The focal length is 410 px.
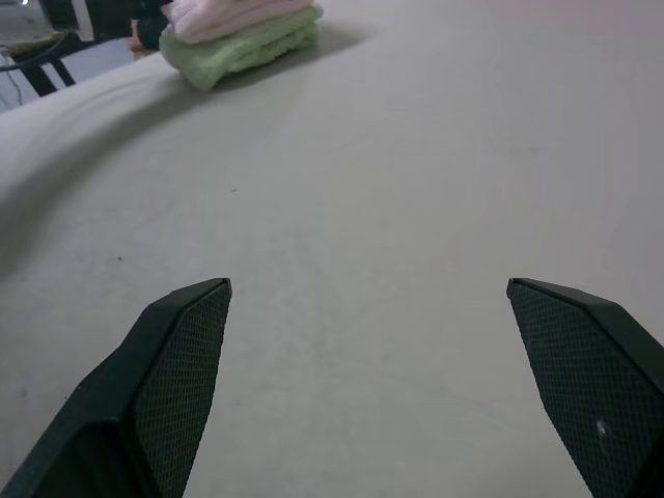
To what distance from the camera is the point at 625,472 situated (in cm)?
6.3

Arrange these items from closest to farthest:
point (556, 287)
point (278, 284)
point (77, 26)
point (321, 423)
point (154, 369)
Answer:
point (154, 369), point (556, 287), point (321, 423), point (278, 284), point (77, 26)

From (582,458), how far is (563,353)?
0.73 inches

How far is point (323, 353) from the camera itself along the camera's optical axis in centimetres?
19.6

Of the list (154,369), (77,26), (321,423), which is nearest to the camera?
(154,369)

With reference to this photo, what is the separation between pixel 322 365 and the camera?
0.191 metres

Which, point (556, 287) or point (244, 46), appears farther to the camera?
point (244, 46)

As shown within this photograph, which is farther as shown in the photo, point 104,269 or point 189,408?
point 104,269

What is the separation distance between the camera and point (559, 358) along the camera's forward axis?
8.0 centimetres

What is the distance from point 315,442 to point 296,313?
7.1 centimetres

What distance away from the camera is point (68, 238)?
0.329 m

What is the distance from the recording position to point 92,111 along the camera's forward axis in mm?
502

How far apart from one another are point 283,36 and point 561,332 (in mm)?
489

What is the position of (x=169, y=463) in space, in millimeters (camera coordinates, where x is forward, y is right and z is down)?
(66, -26, 35)

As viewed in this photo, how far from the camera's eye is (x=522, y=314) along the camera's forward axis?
9.7 cm

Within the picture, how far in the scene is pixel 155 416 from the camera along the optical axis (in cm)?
6.1

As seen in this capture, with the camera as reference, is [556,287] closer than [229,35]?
Yes

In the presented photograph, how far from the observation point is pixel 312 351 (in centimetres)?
19.8

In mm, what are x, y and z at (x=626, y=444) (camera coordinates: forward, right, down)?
(63, 46, 30)

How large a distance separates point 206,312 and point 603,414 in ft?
0.246

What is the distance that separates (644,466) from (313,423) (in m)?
0.127

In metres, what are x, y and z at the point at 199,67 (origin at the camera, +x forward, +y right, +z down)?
(0.450, -0.143, -0.203)
